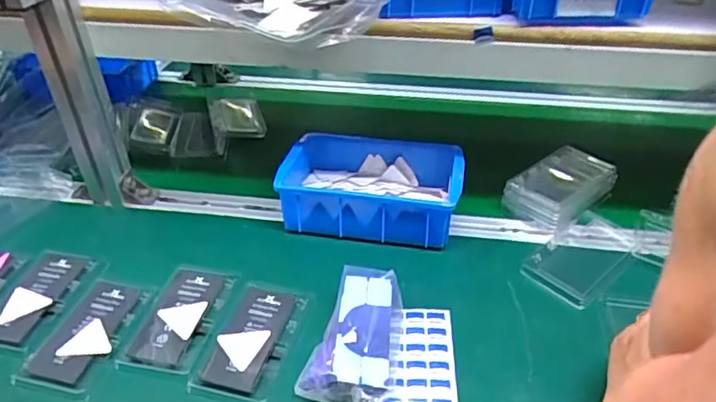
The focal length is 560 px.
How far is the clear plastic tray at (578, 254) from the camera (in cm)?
59.1
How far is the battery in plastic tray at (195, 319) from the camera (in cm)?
53.6
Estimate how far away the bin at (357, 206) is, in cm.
64.6
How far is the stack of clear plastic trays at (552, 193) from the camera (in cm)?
65.8
